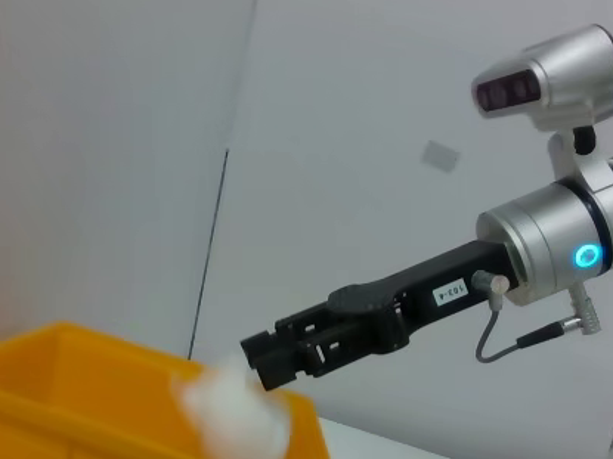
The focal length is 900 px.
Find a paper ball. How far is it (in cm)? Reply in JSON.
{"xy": [232, 408], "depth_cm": 53.2}
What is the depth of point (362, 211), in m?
0.84
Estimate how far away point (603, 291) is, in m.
0.78
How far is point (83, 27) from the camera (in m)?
0.59
